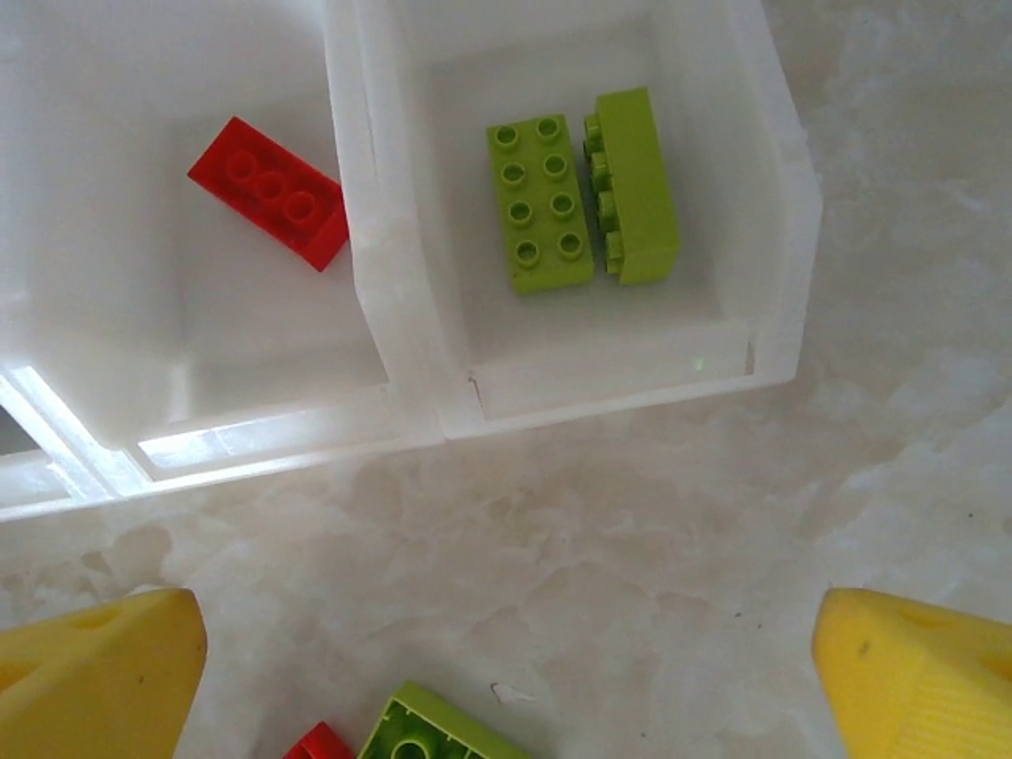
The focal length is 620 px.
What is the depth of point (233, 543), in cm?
24.8
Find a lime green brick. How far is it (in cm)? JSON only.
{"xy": [419, 726], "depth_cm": 21.1}
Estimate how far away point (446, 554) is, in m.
0.238
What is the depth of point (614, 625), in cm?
22.7
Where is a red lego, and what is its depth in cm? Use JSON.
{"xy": [296, 204], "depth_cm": 24.7}
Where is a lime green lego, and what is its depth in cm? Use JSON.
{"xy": [638, 217], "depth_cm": 21.9}
